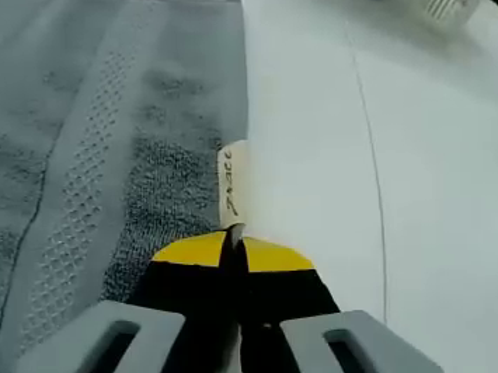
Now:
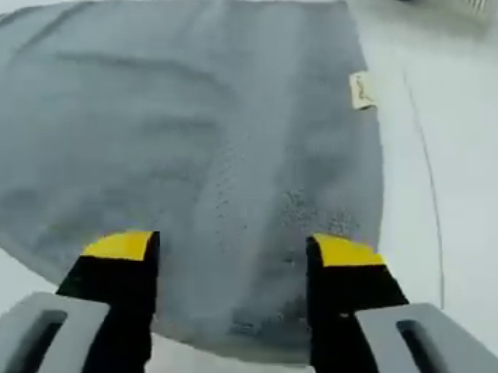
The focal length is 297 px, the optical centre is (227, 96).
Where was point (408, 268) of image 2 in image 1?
hidden
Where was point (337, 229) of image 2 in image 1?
hidden
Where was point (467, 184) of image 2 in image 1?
[416, 226]
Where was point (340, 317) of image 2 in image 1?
on the gripper
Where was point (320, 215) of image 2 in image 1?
hidden
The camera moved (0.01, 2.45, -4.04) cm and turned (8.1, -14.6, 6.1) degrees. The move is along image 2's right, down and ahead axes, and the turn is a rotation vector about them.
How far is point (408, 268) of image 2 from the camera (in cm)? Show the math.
In image 1: hidden, so can't triangulate
Depth ≈ 10.4 cm
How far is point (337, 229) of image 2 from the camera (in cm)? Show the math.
In image 1: hidden, so can't triangulate
Depth ≈ 12.8 cm
